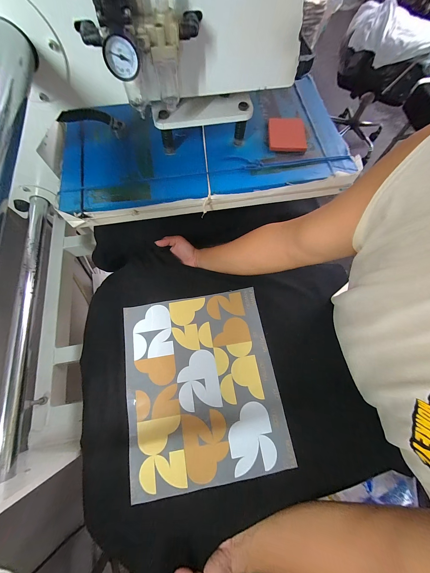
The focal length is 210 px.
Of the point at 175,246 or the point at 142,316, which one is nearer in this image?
the point at 142,316

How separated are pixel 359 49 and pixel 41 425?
7.858 ft

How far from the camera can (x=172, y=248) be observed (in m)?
0.497

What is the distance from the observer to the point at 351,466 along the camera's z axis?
14.30 inches

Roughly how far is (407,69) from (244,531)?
7.425 ft

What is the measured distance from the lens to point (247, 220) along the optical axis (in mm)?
577

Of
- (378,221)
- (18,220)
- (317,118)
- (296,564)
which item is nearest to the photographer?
(378,221)

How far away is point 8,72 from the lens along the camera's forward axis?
0.944 feet

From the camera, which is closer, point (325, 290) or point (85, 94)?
point (85, 94)

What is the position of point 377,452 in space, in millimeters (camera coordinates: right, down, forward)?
(282, 290, 362)

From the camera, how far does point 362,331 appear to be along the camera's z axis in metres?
0.303

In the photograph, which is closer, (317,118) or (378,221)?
(378,221)

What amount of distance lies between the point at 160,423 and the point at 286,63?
0.654 metres

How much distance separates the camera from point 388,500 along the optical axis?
1.940ft

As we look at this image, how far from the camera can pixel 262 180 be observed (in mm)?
424

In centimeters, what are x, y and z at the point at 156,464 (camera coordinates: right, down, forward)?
(-10.3, 31.1, 35.0)

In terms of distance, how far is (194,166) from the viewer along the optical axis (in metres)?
0.424

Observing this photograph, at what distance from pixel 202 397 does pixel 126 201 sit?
405 millimetres

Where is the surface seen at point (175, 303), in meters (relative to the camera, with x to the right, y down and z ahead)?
(-0.089, 0.039, 0.450)

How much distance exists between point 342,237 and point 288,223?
0.105m

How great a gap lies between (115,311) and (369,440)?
555 millimetres

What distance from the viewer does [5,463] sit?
1.002ft

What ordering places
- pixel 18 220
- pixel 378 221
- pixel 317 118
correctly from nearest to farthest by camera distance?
pixel 378 221
pixel 317 118
pixel 18 220
